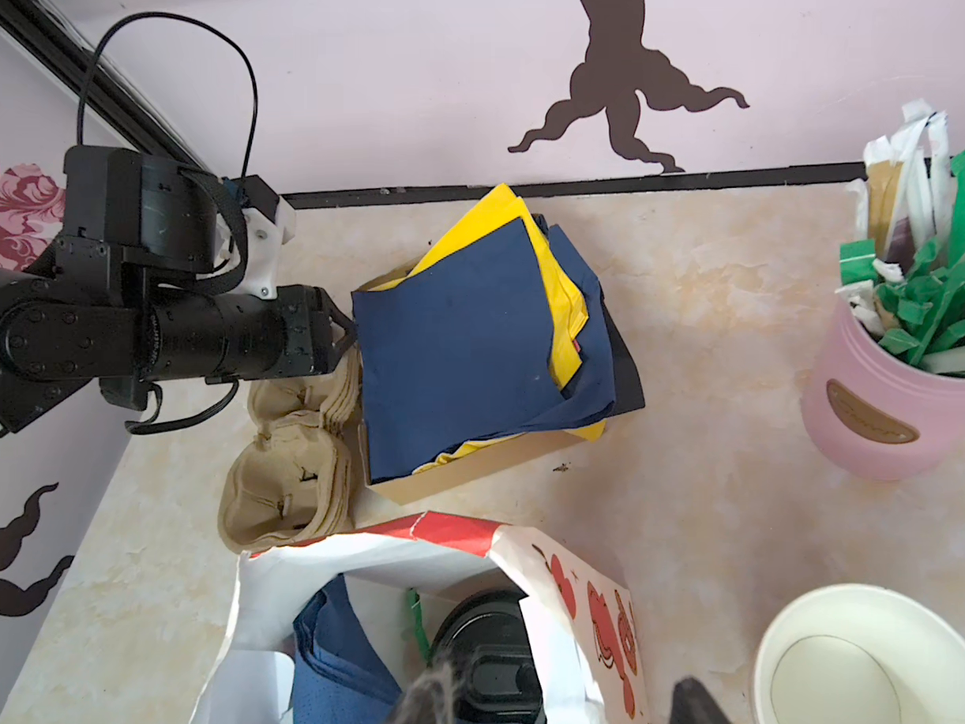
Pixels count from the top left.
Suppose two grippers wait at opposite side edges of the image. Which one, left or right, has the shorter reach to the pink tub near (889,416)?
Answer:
right
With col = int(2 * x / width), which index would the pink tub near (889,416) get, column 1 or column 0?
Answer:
column 1
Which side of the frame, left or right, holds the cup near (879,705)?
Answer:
right
